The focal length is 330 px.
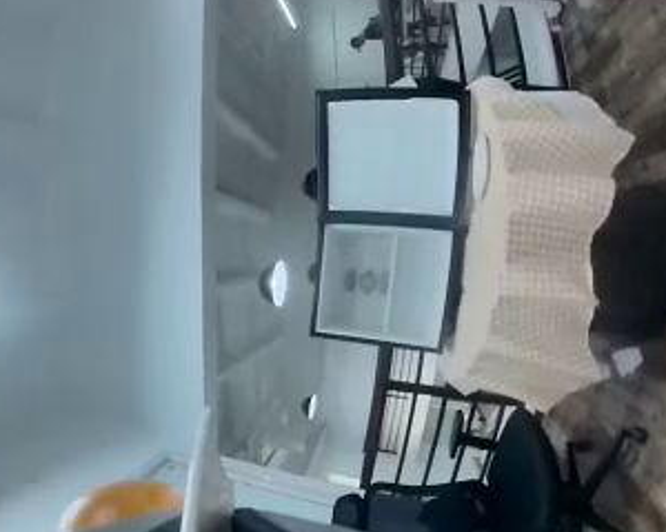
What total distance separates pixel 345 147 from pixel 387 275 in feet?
1.71

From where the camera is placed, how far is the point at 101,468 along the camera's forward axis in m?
1.56

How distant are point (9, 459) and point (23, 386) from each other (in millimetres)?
677

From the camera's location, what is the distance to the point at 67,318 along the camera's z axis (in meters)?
2.26

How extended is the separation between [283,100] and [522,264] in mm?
5448

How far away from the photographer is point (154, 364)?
7.089ft

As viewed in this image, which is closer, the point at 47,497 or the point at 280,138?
the point at 47,497

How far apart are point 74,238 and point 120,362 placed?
1.14 metres

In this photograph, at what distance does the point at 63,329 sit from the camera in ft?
7.47

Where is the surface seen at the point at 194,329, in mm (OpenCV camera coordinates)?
(-921, 411, 2091)

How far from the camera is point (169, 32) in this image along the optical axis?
2.09m

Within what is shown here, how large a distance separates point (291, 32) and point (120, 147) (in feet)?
14.01

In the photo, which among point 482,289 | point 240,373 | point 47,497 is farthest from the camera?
point 240,373

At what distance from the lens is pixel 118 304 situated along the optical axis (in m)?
2.20

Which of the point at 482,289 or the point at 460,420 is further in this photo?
the point at 460,420

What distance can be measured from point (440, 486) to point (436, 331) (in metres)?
0.79

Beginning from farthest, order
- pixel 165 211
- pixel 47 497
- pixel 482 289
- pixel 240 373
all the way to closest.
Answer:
pixel 240 373
pixel 165 211
pixel 47 497
pixel 482 289

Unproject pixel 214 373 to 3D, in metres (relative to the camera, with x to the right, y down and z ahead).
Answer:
(-0.837, 0.771, 2.224)

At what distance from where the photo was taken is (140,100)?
7.016ft

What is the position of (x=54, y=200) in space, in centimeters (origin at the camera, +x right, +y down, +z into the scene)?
(-229.8, -69.6, 225.7)

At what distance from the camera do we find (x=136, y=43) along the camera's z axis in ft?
7.01

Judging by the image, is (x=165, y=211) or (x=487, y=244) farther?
(x=165, y=211)

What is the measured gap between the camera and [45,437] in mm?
1706
